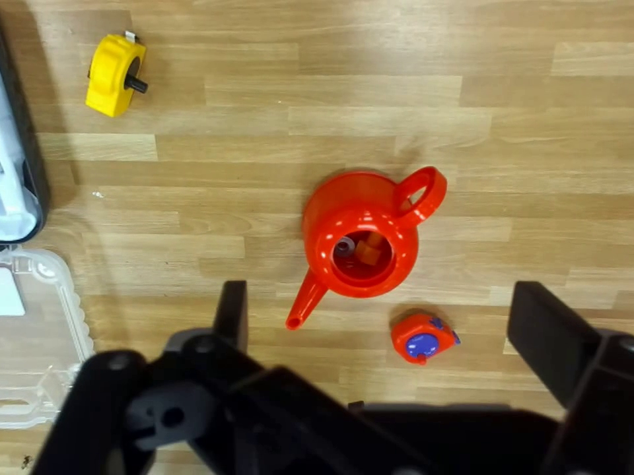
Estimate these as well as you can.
In this picture, how far from the camera is the red teapot-like pot? (Unit: cm) Answer: Around 42.4 centimetres.
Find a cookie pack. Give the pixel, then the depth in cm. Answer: The camera can't see the cookie pack from here.
